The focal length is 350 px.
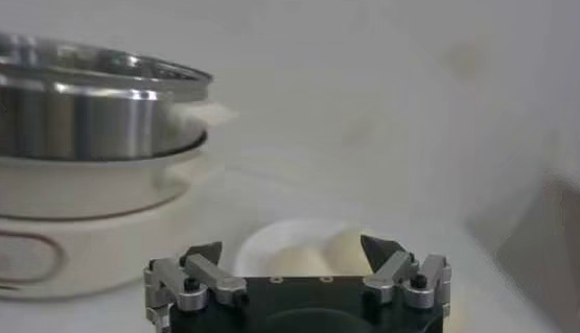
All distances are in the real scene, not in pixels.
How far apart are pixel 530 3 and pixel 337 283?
696 millimetres

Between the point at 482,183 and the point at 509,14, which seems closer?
the point at 509,14

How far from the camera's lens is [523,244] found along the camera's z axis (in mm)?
710

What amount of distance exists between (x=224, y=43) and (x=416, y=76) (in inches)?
15.18

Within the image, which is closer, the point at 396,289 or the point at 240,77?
the point at 396,289

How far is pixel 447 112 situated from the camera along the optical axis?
2.206 feet

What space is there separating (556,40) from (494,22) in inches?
4.43

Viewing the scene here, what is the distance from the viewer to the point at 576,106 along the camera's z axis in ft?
2.136

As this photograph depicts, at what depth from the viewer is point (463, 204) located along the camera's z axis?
71.1 centimetres

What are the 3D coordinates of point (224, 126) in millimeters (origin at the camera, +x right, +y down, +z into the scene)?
(-139, -83, 719)

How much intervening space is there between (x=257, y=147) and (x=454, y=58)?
1.357ft

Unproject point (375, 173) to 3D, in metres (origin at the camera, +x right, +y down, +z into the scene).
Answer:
(0.175, 0.015, 0.712)

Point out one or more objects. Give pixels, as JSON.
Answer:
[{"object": "plate", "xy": [264, 247]}]

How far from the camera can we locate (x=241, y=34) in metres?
0.691

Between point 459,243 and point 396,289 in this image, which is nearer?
point 396,289

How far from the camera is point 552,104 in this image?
653mm

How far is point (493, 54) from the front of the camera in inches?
25.28

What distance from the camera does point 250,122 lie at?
2.336 feet
